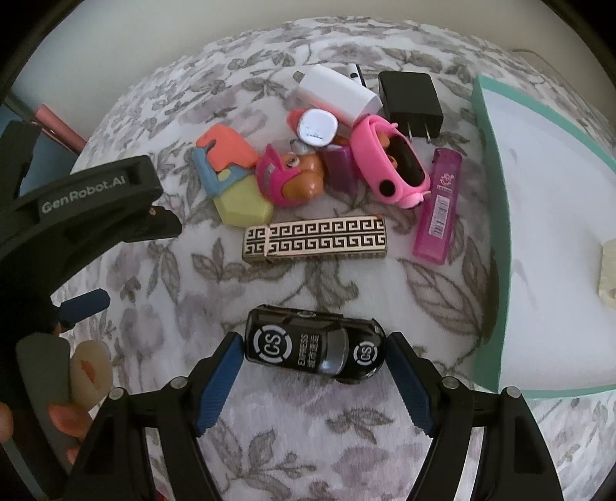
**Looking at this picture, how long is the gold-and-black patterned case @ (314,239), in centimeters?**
8.0 centimeters.

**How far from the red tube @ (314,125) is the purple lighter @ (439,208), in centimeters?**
8.3 centimeters.

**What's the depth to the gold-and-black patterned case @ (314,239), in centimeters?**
12.5 centimeters.

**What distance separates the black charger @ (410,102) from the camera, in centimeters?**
12.0 centimeters.

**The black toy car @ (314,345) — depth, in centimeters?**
10.1 centimeters.

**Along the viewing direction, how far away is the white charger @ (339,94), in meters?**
0.104 meters.

